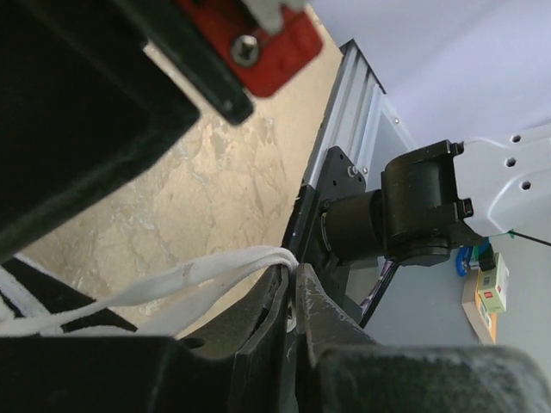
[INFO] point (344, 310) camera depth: 36.3cm
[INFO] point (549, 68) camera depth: 45.4cm
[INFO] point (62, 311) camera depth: 14.5cm
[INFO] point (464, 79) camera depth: 50.5cm
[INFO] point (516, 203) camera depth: 22.5cm
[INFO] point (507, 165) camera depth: 23.4cm
